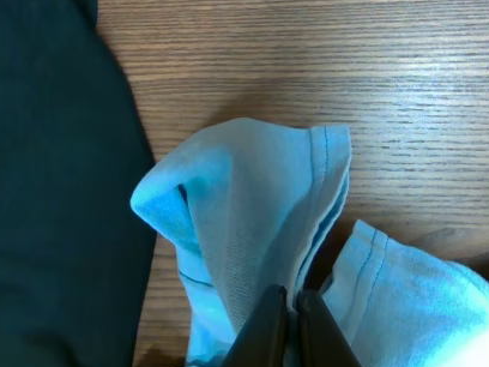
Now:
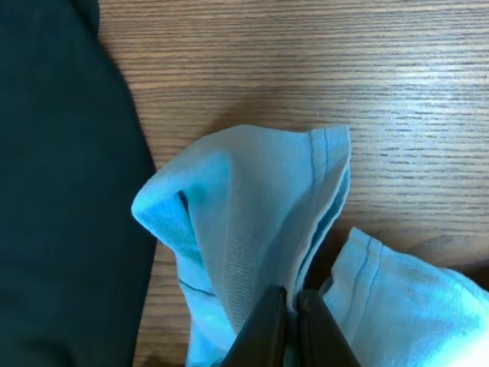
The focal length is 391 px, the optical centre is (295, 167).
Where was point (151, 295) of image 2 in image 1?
[151, 288]
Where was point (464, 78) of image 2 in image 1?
[466, 69]
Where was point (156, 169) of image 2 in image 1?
[155, 162]
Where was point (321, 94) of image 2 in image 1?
[322, 85]
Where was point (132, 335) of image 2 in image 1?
[132, 328]
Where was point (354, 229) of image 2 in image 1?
[358, 222]
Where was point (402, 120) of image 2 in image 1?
[403, 112]
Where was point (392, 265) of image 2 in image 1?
[397, 259]
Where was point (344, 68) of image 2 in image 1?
[345, 60]
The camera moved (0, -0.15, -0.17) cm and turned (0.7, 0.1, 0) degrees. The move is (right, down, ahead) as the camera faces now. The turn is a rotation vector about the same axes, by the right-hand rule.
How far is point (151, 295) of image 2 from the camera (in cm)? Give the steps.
Match in image 1: (151, 288)
Lens distortion: small
With the camera's turn undone = (151, 288) rotated by (-0.7, -0.1, 0) degrees = (150, 293)
Parallax in y = 293 − 295 = -2 px, too small to triangulate
Estimated depth ≈ 26.0 cm
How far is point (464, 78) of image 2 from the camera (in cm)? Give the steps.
Match in image 1: (466, 69)
Lens distortion: small
With the camera's turn undone = (466, 69) rotated by (-0.7, -0.1, 0) degrees = (465, 74)
Parallax in y = 74 − 78 = -4 px, too small to triangulate
Estimated depth ≈ 22.7 cm
